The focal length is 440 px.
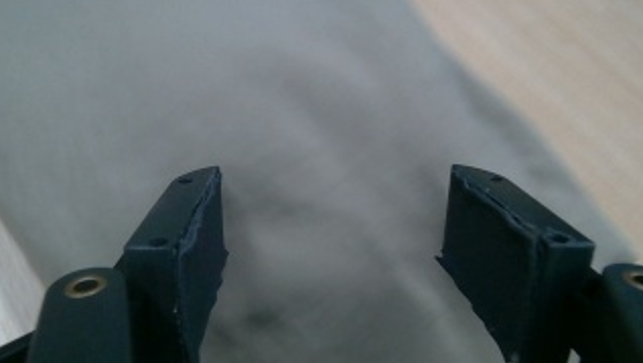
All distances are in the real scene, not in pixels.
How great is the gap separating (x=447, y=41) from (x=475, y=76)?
25 millimetres

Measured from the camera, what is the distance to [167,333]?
2.68 inches

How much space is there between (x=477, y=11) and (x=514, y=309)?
226 millimetres

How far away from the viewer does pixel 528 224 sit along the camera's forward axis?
0.076 meters

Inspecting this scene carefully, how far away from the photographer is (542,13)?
0.275 m

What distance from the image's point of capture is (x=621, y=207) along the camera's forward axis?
212 mm

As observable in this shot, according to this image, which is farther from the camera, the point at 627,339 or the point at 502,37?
the point at 502,37

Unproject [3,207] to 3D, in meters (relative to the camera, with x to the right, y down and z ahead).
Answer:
(-0.096, 0.008, 0.127)

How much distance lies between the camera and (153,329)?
2.66 inches

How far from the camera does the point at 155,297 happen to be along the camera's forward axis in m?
0.067

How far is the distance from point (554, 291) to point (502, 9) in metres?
0.240

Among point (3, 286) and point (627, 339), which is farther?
point (3, 286)

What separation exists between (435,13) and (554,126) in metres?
0.088

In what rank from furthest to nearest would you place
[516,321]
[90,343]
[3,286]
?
[3,286] → [516,321] → [90,343]

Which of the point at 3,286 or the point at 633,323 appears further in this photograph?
the point at 3,286

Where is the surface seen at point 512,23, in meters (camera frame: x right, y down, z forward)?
(0.112, -0.093, 0.261)

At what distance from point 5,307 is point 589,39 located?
0.322 m

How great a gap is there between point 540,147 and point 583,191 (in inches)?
1.07

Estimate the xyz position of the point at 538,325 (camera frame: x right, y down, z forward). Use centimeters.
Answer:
(3.5, 2.3, 7.4)

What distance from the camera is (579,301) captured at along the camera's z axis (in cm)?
7.0

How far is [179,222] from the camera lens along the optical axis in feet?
0.246

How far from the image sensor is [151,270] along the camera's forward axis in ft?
0.217

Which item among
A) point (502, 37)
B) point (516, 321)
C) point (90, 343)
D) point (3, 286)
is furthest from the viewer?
point (502, 37)
